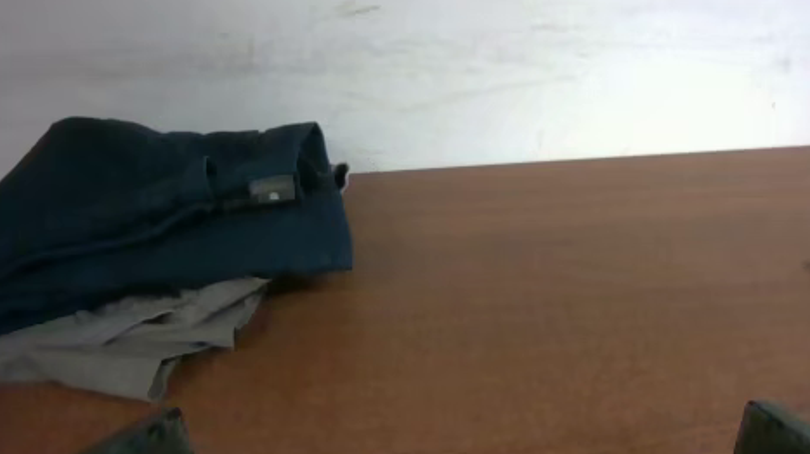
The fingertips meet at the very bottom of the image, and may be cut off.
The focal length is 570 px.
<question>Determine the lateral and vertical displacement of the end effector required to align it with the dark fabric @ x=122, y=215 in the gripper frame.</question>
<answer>left by 22 centimetres; down by 8 centimetres</answer>
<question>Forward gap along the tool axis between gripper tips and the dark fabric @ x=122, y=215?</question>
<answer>26 centimetres</answer>
